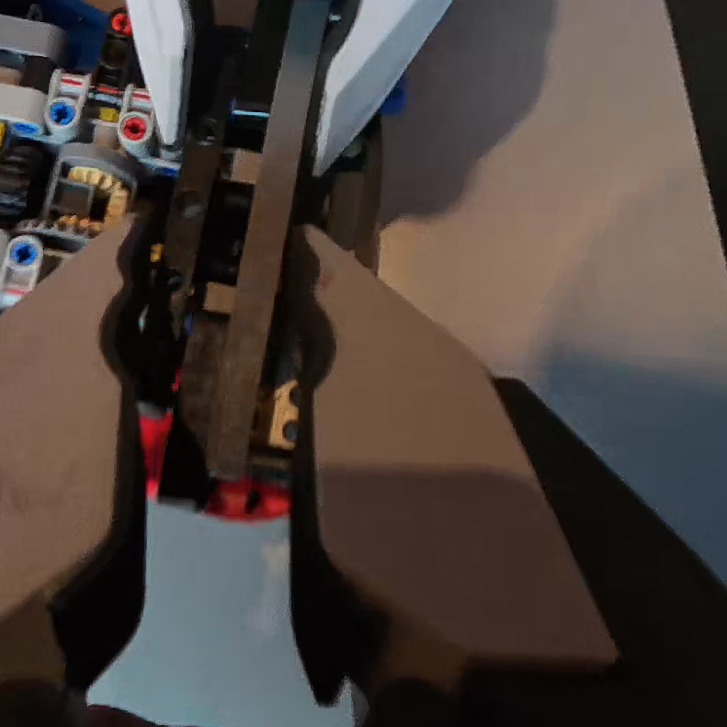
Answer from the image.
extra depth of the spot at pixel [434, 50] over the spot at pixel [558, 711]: 146 mm
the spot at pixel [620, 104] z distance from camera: 215 mm
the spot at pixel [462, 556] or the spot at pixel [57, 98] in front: The spot at pixel [462, 556]
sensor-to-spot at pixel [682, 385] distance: 210 mm
